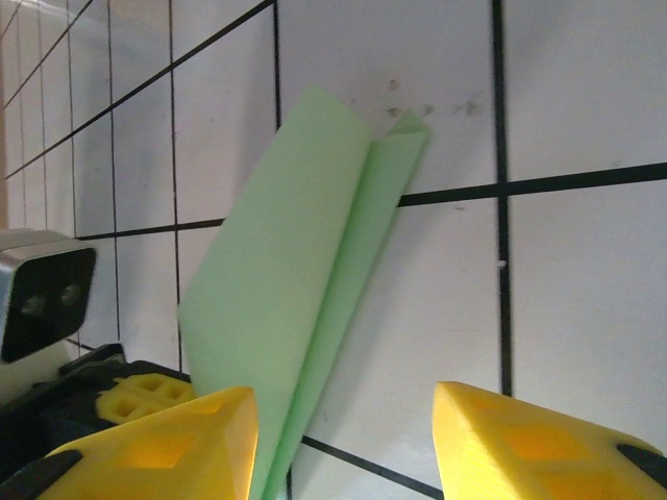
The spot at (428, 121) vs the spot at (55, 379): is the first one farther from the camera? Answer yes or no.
no
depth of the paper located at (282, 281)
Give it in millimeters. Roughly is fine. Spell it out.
one hundred fifty-one millimetres
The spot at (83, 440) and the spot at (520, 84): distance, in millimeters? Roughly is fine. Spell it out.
one hundred thirty-four millimetres
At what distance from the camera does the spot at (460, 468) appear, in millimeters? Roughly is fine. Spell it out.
seventy-three millimetres
